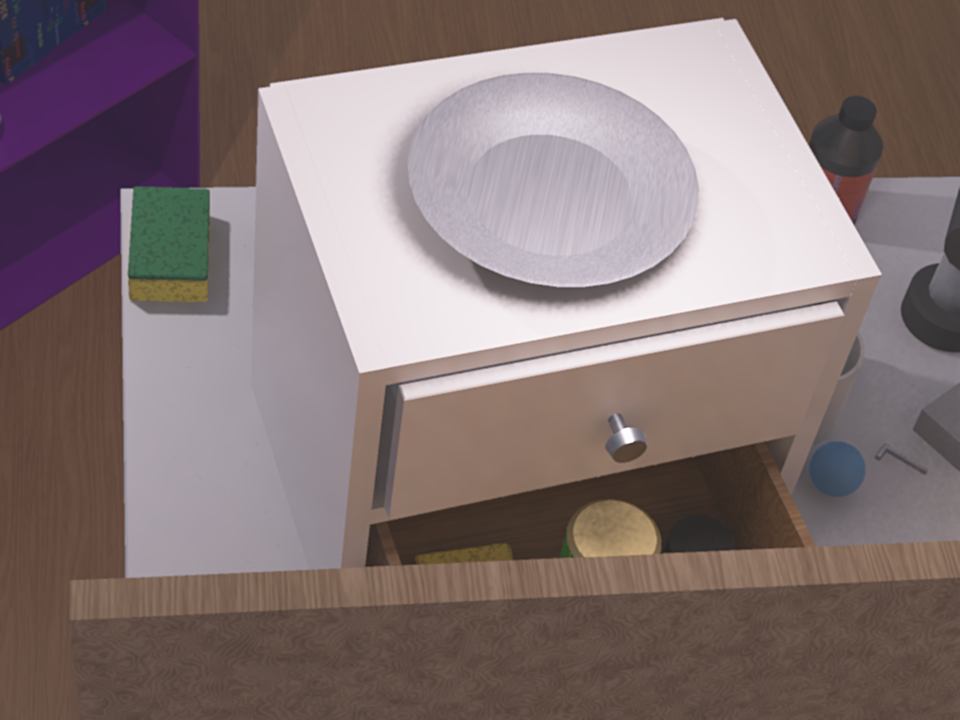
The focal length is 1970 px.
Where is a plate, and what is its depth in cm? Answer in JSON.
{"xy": [553, 179], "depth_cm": 130.1}
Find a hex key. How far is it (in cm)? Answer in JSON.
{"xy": [900, 457], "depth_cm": 160.3}
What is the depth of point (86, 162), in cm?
294.3
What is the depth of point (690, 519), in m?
1.495
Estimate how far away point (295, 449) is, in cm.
144.4
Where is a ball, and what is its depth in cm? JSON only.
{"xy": [837, 469], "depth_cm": 154.4}
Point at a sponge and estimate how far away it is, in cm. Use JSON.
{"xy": [169, 244], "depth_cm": 162.1}
